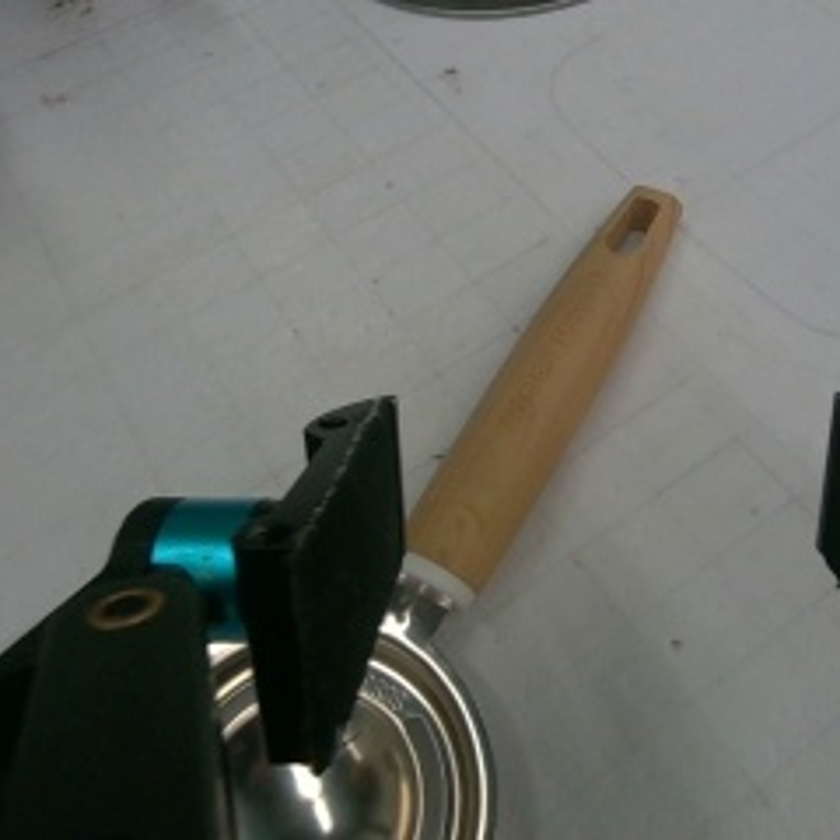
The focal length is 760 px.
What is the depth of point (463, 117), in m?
0.239
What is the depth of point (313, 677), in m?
0.070
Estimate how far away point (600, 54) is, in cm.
24.9
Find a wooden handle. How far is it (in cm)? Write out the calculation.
Position in the image: (516, 432)
Edge pixels: (513, 357), (588, 402)
Apparent span = √((588 − 513)² + (402 − 357)²) = 87 px
Physical span ≈ 2.0 cm
Distance = focal length × physical span / apparent span = 760 × 2.0 / 87 = 17.5 cm
